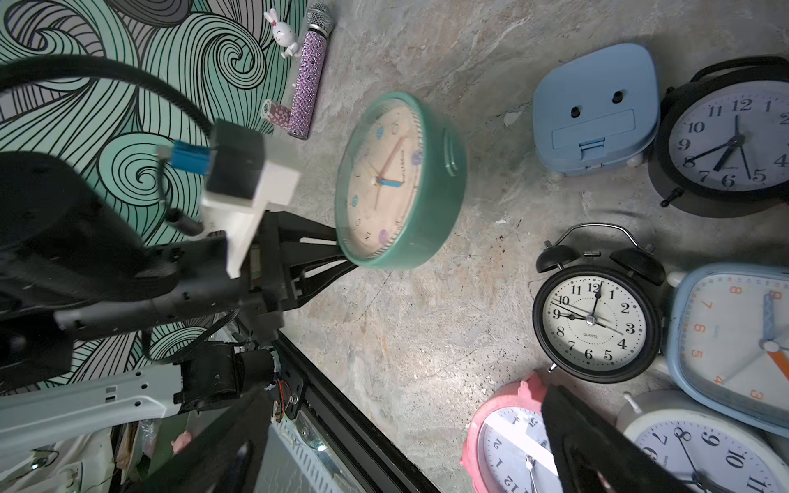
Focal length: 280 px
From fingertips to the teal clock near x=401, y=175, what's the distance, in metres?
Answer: roughly 0.147 m
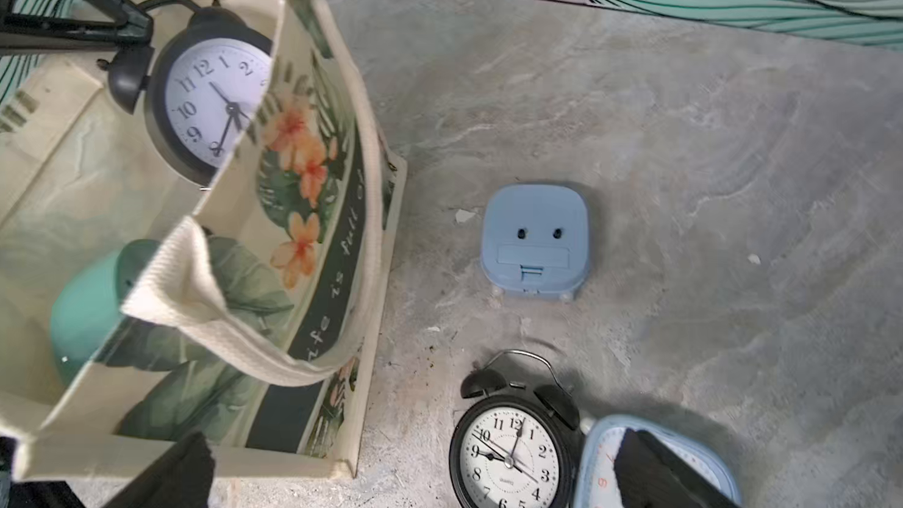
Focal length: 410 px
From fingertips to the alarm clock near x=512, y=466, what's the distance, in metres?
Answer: roughly 0.229 m
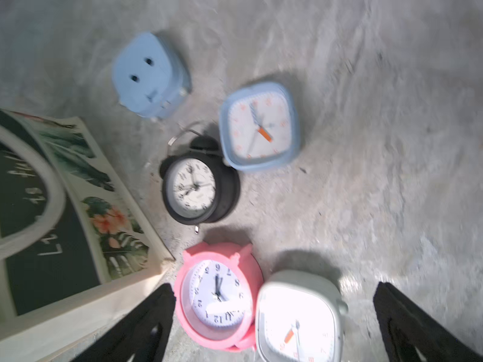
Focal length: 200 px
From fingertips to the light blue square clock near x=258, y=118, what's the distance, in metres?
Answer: roughly 0.200 m
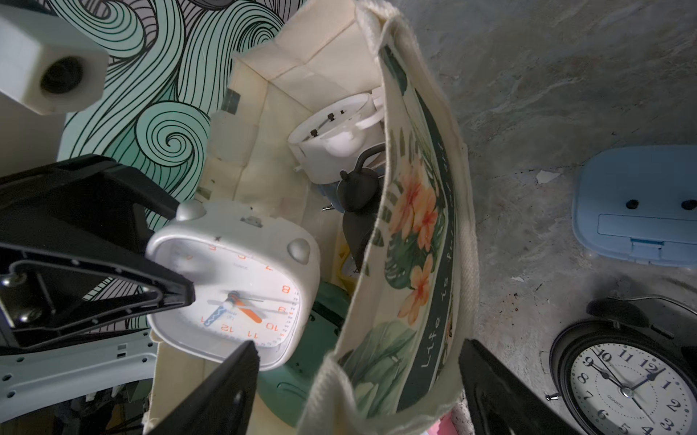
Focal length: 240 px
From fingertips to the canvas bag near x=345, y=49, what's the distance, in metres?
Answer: roughly 0.205 m
